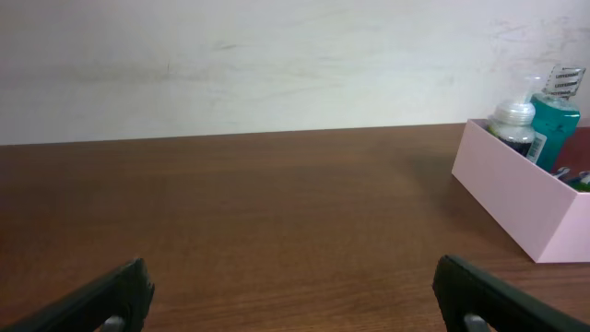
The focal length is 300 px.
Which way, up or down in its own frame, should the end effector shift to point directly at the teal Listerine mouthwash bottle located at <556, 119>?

To aim directly at the teal Listerine mouthwash bottle located at <556, 119>, the end effector must shift, in its own frame, down.

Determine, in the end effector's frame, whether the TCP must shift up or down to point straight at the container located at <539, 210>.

In gripper coordinates, pointing straight at the container located at <539, 210> requires the gripper to move down.

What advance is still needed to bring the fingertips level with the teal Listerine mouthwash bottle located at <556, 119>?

Ignoring sideways offset, the teal Listerine mouthwash bottle located at <556, 119> is ahead of the fingertips along the gripper's axis by 277 mm.

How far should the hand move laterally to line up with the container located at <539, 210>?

The arm's lateral step to align the jaws with the container located at <539, 210> is 258 mm right.

